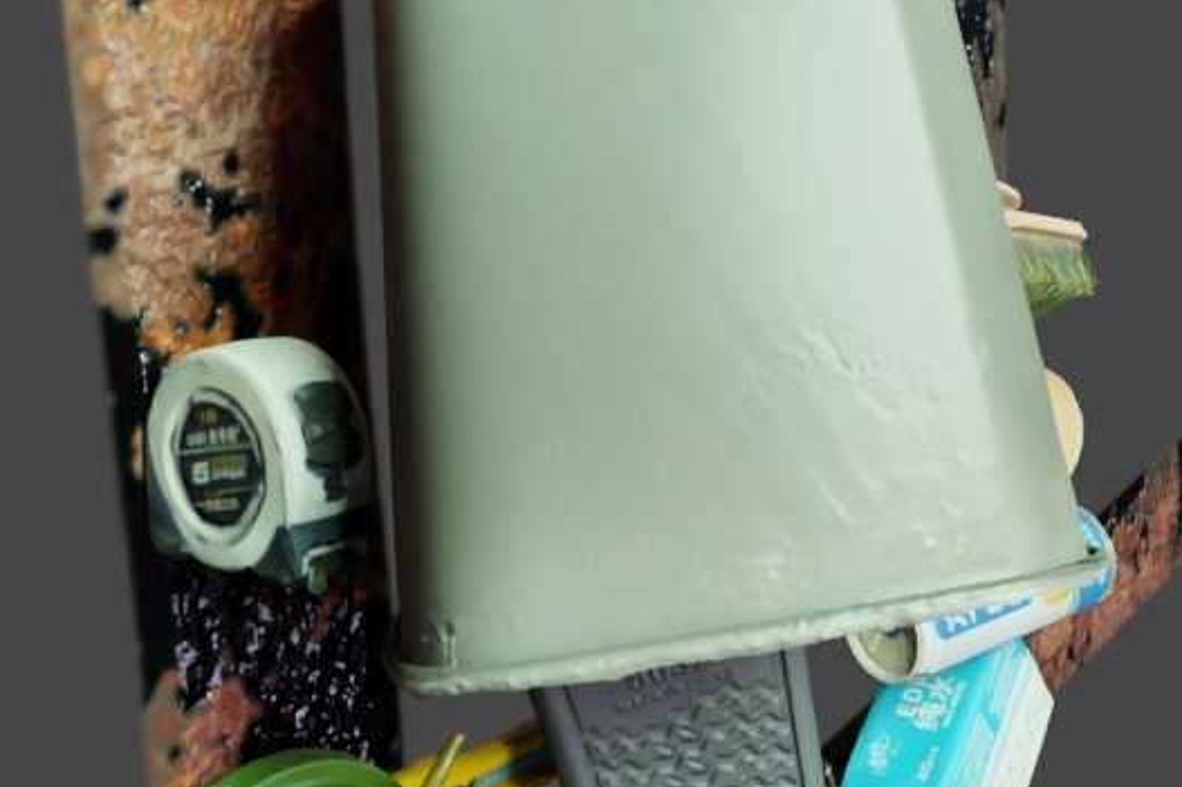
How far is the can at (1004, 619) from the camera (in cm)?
96.2
